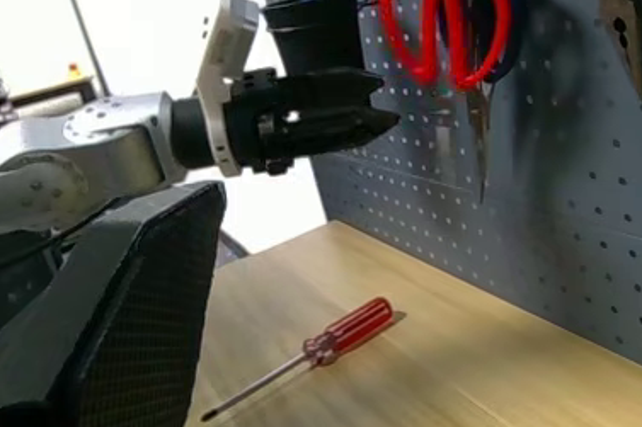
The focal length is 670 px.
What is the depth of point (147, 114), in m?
0.416
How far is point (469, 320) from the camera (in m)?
0.554
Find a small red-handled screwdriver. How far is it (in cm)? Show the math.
Location: (370, 318)
Edge pixels: (206, 421), (391, 306)
Size in the image = √((391 − 206)² + (421 − 306)²) = 218 px
Real size ≈ 17.8 cm
Distance from the camera = focal length × real size ÷ size in the image = 670 × 17.8 ÷ 218 = 54.7 cm
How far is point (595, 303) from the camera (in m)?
0.458
